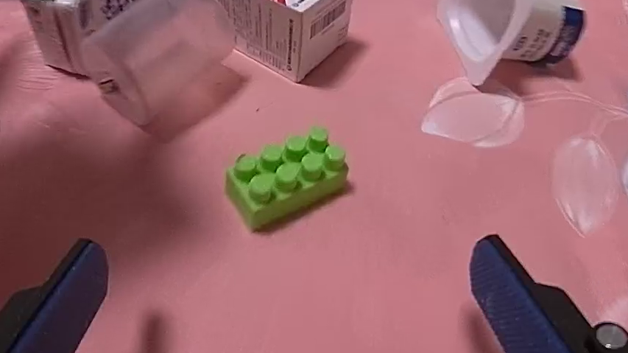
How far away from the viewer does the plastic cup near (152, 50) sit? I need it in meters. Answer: 0.189
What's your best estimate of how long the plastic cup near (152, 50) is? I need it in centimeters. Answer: 6.8
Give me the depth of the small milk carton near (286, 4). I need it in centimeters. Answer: 19.3
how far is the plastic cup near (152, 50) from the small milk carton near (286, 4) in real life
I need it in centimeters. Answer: 6.2
